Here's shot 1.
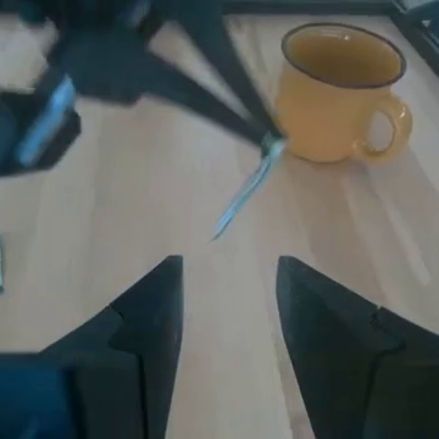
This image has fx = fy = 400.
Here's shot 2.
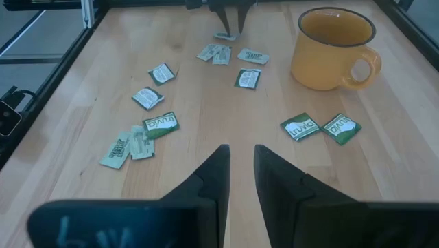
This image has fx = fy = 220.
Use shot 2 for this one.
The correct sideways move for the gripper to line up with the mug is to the right.
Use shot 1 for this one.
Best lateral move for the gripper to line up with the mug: right.
